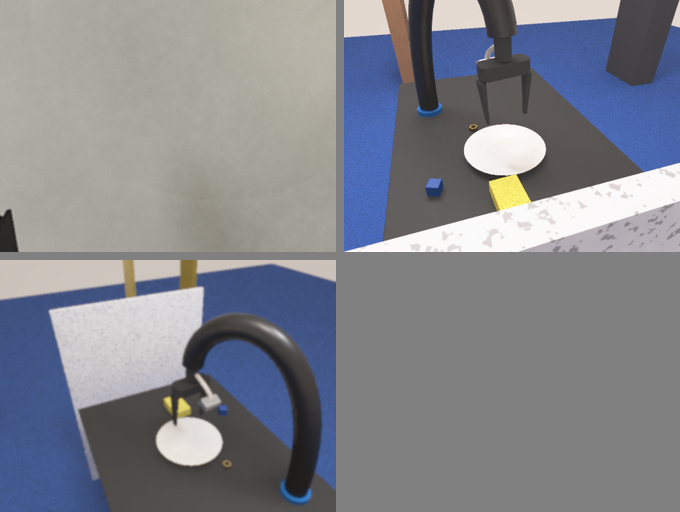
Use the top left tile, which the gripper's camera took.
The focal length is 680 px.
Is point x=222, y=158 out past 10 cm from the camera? yes
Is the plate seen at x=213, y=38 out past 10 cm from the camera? yes
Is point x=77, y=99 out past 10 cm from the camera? yes
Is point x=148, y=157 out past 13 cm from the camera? yes
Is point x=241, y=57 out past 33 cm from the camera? no
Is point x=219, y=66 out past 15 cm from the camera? yes
